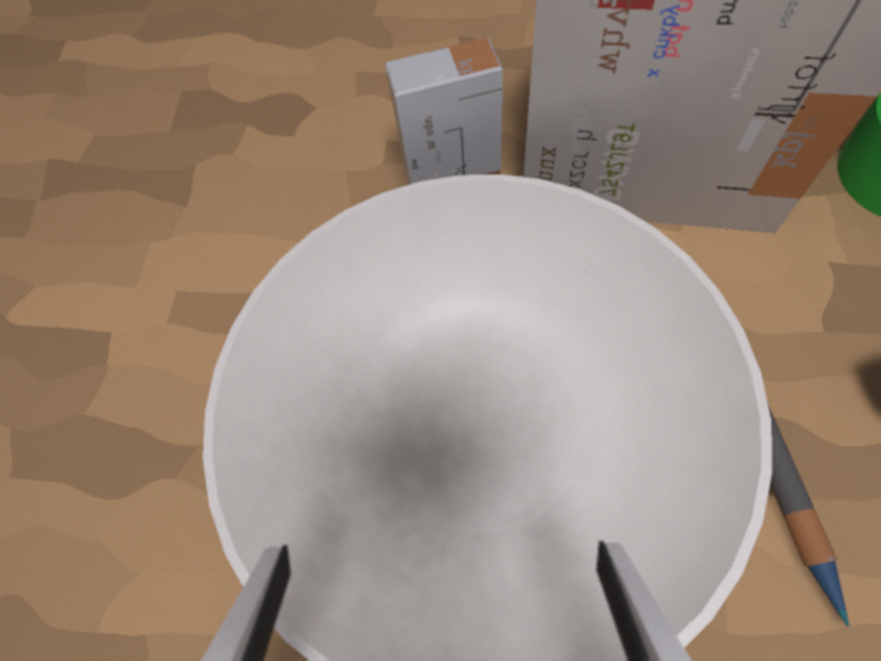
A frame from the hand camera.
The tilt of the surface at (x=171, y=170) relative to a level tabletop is 0 degrees.
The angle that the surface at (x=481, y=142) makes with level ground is 90 degrees.
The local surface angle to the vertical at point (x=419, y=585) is 53 degrees.
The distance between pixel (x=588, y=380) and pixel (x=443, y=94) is 0.12 metres.
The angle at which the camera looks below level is 64 degrees.
